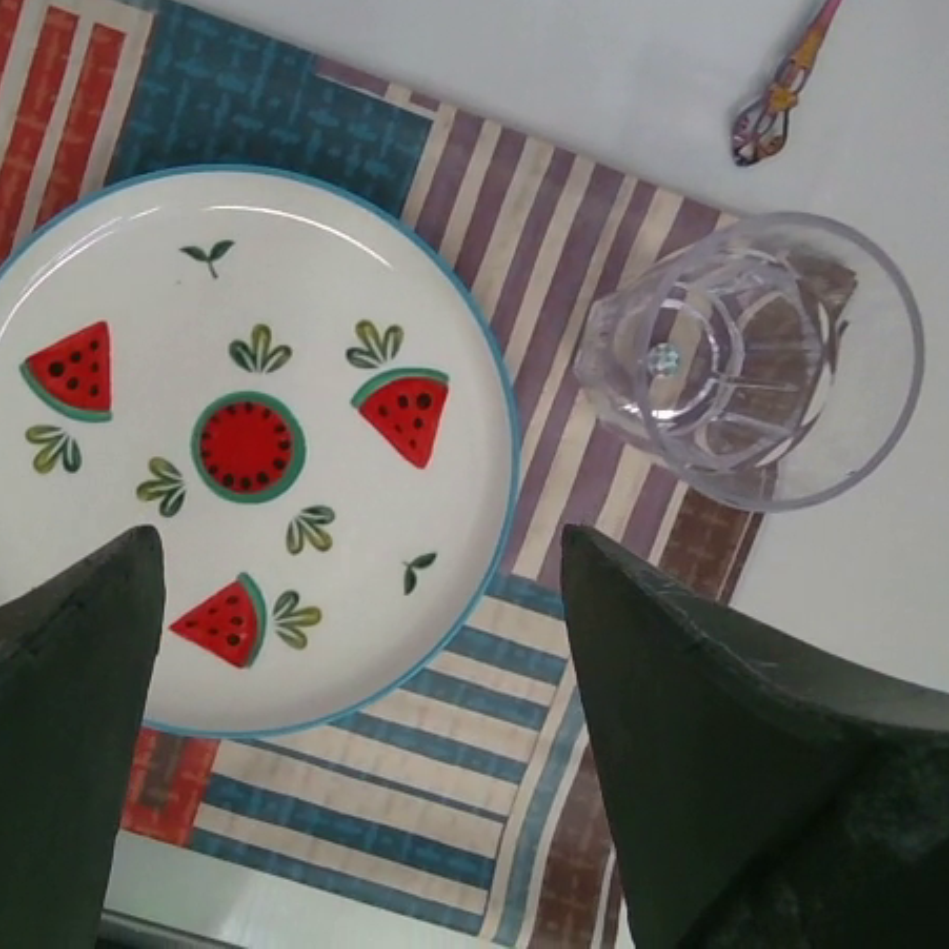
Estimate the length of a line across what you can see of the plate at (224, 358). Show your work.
True size ~ 20.4 cm
Edge pixels: (0, 271), (463, 614)
Size in the image = sqrt((463 - 0)**2 + (614 - 271)**2) = 576 px
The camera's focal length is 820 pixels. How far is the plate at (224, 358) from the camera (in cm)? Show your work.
Distance from the camera = focal length * true size / size in the image = 820 * 20.4 / 576 = 29.0 cm
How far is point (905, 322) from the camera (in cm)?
23.2
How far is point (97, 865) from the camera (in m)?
0.113
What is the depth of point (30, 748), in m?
0.091
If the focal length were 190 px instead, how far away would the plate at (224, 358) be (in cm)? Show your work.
Distance from the camera = focal length * true size / size in the image = 190 * 20.4 / 576 = 6.7 cm
